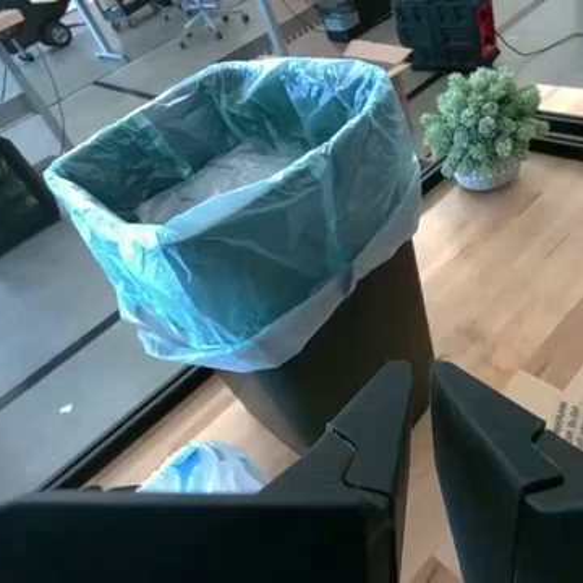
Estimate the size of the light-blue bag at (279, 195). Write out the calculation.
Actual size ~ 21.2 cm
Opposite edges: (116, 287), (405, 125)
Size in the image = sqrt((405 - 116)**2 + (287 - 125)**2) = 331 px
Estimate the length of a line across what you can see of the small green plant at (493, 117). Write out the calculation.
Actual size ~ 13.4 cm
Opposite edges: (426, 131), (537, 109)
Size in the image = sqrt((537 - 426)**2 + (131 - 109)**2) = 113 px
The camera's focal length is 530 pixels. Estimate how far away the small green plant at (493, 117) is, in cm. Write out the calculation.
Depth = focal length * actual size / size in the image = 530 * 13.4 / 113 = 62.8 cm
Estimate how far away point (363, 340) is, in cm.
36.8
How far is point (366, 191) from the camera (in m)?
0.302
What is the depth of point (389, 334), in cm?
39.3
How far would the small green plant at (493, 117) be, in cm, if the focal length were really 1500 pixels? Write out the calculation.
Depth = focal length * actual size / size in the image = 1500 * 13.4 / 113 = 177.9 cm
